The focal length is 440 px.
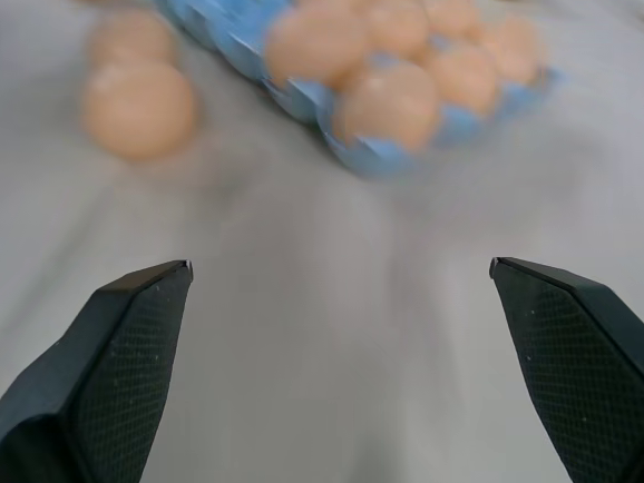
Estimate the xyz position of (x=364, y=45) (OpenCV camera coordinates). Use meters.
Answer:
(0.020, -0.094, 0.208)

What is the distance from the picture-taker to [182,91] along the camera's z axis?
19.5 centimetres

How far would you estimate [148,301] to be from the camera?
77 millimetres

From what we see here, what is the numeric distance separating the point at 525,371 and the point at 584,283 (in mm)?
23

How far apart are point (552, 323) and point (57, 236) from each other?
166mm

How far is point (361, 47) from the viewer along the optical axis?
0.204 meters

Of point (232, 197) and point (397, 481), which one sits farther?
point (232, 197)

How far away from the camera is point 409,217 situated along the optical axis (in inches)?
7.57

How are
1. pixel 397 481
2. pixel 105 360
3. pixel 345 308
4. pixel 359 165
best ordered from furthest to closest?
1. pixel 359 165
2. pixel 345 308
3. pixel 397 481
4. pixel 105 360

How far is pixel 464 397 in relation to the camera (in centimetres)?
13.4

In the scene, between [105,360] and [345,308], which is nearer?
[105,360]

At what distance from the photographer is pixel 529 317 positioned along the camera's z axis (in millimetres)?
87

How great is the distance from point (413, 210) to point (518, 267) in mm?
104

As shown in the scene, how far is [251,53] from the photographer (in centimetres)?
21.0

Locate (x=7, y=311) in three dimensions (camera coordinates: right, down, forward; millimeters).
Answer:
(-102, 23, 140)

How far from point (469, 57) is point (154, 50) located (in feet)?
0.500

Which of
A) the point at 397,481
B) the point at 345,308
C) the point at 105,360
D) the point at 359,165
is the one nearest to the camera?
the point at 105,360

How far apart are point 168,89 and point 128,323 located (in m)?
0.148

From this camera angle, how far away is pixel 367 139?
18.3cm

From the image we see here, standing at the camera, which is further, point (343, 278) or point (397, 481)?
point (343, 278)

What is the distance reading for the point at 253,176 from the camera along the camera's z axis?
0.200 metres

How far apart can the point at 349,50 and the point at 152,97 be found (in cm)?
9.0

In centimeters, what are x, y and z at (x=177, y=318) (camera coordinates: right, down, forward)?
(-3.1, 1.6, 9.3)
